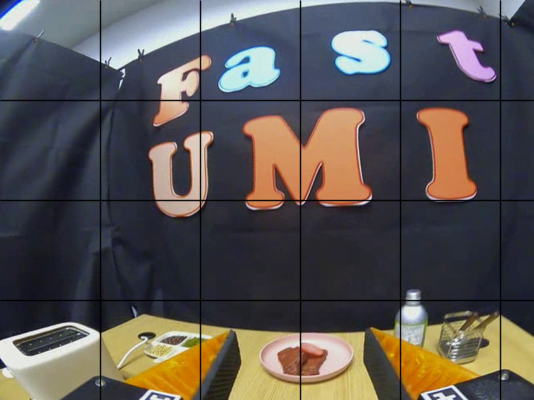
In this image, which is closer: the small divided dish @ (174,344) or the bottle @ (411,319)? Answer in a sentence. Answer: Of the two, the small divided dish @ (174,344) and the bottle @ (411,319), the one nearest the camera is the bottle.
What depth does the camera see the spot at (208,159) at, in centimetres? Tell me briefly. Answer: The spot at (208,159) sits 94.1 cm from the camera.
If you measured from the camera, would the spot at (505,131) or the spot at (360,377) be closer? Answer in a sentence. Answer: Between the spot at (360,377) and the spot at (505,131), the nearer to the camera turns out to be the spot at (360,377).
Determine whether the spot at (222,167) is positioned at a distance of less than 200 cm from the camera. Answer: Yes.
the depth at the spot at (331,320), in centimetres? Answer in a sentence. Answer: The photo places the spot at (331,320) at a depth of 71.2 cm.
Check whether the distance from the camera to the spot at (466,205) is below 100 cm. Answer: Yes.
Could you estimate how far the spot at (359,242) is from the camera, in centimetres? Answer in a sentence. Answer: Relative to the camera, the spot at (359,242) sits at a depth of 71.4 cm.
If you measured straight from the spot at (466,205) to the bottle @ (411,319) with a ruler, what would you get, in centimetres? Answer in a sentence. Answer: The real-world distance between the spot at (466,205) and the bottle @ (411,319) is approximately 45.5 cm.
